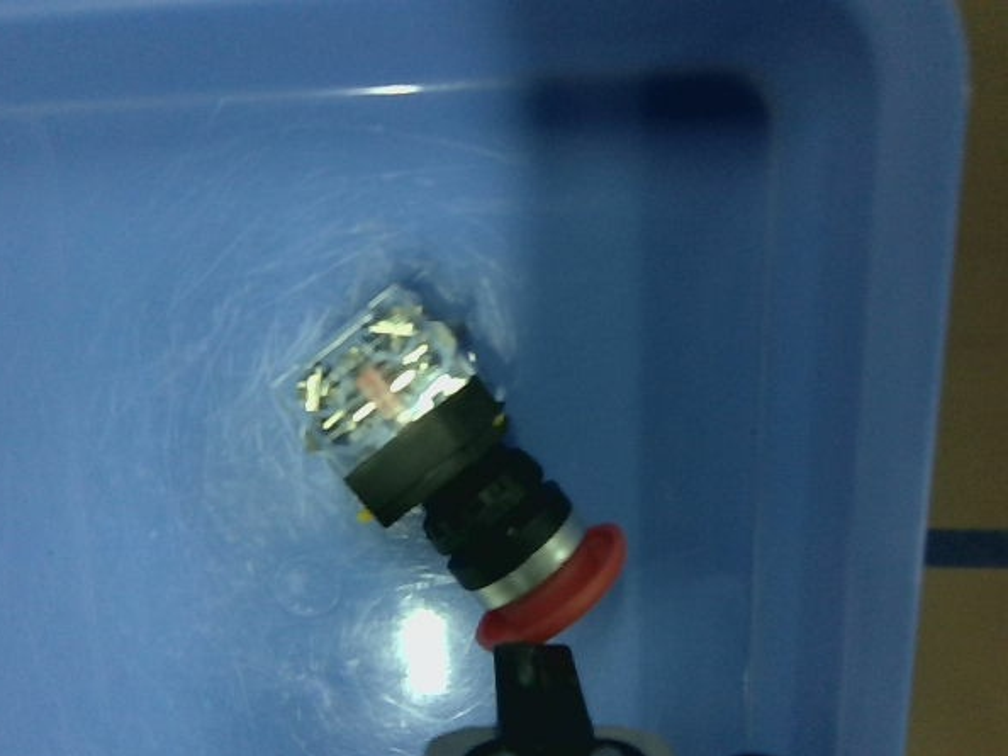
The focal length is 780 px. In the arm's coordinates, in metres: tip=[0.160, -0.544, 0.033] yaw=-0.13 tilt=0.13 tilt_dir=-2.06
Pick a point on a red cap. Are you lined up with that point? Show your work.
Red cap: pixel (565, 586)
Where the gripper would land: (525, 603)
Gap right in the image ≈ 0.008 m
Gap up in the image ≈ 0.018 m
Image right, in the arm's axes = (cos(yaw), sin(yaw)) = (cos(-0.13), sin(-0.13)) = (0.992, -0.130)
Image up, in the arm's axes = (-sin(yaw), cos(yaw)) = (0.130, 0.992)
Move = gap right * image right + gap up * image up = 0.008 * (0.992, -0.130) + 0.018 * (0.130, 0.992) = (0.010, 0.017) m
Goal = tip + move = (0.160, -0.544) + (0.010, 0.017) = (0.170, -0.527) m
Distance to move = sqrt(0.010^2 + 0.017^2) = 0.01972 m
Lined up (within 0.02 m)? 0.01972 < 0.02, so yes
